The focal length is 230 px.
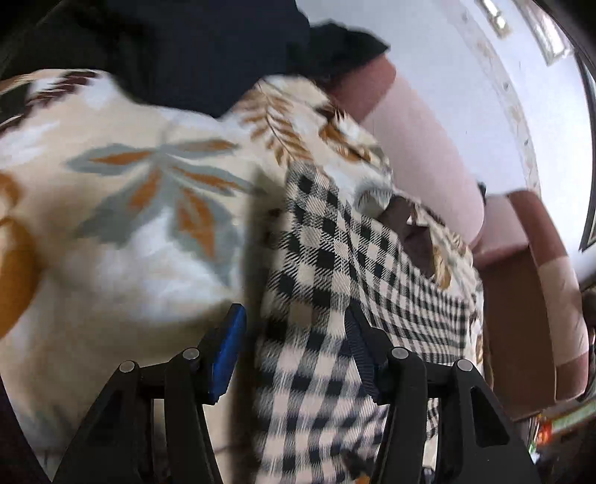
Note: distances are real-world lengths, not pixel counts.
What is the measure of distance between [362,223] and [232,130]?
0.533ft

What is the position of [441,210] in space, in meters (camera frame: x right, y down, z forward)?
(0.447, -0.122, 0.603)

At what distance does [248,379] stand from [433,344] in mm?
264

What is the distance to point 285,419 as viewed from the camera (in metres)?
0.113

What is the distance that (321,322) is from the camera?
0.453 feet

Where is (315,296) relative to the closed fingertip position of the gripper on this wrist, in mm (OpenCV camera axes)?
(12, -6, 12)

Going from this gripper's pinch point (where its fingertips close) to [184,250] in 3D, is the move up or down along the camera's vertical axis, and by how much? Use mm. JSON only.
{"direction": "up", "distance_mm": 35}

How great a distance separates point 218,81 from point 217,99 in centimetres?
2.1

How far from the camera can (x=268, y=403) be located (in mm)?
109

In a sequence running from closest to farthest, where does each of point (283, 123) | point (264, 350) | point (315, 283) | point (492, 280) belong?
1. point (264, 350)
2. point (315, 283)
3. point (283, 123)
4. point (492, 280)

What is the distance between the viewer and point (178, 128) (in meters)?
0.166

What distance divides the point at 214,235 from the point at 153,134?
0.358 ft

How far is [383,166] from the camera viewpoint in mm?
475

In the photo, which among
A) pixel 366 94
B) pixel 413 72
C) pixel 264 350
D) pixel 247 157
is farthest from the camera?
pixel 413 72

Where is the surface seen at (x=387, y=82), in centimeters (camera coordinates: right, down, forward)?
(20.8, -38.4, 39.2)

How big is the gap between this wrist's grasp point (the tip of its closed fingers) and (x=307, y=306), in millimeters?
10

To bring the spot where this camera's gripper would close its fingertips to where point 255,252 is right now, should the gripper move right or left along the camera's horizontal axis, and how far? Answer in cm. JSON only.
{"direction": "left", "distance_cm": 3.1}

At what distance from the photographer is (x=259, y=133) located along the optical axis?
0.760ft

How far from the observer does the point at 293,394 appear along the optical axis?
12.0 centimetres

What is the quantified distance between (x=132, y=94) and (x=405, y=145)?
1.807 feet

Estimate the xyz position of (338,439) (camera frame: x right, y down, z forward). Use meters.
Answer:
(0.034, 0.157, 0.139)

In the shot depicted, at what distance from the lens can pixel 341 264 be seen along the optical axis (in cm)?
16.0

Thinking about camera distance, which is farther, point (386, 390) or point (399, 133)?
point (399, 133)

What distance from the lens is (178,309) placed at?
0.371ft

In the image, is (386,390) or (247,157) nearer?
(386,390)

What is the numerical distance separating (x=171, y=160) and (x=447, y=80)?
2.875 feet

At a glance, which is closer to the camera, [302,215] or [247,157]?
[302,215]
